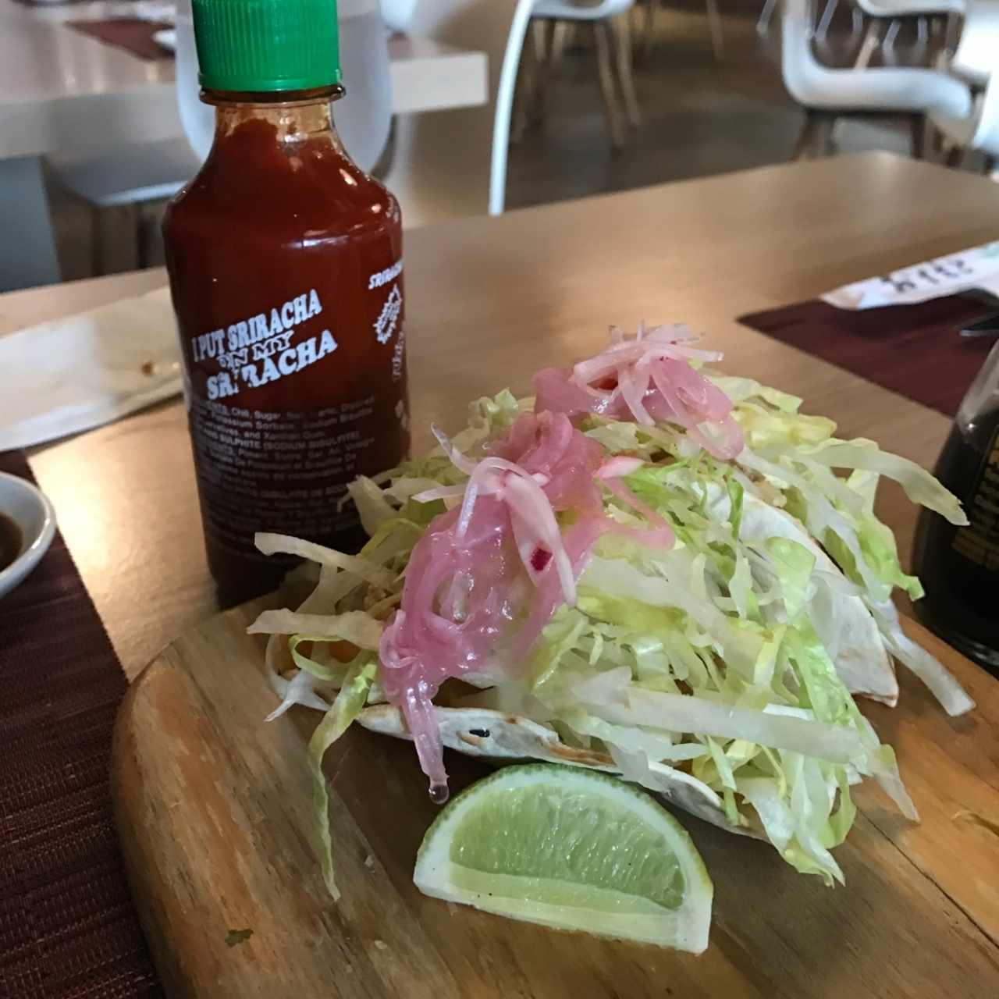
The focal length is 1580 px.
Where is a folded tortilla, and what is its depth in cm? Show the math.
Pixel: (549, 749)
Opposite edges: (366, 707), (762, 827)
Size in the image = sqrt((762 - 366)^2 + (827 - 707)^2) = 414 px
Physical size ≈ 7.4 cm
Depth = focal length * physical size / size in the image = 1580 * 7.4 / 414 = 28.2 cm
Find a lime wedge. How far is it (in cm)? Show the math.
Pixel: (568, 856)
Opposite edges: (431, 826), (712, 889)
Size in the image = sqrt((712 - 431)^2 + (889 - 826)^2) = 288 px
Physical size ≈ 5.0 cm
Depth = focal length * physical size / size in the image = 1580 * 5.0 / 288 = 27.4 cm
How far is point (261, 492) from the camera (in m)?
0.33
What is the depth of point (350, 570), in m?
0.31
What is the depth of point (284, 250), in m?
0.30
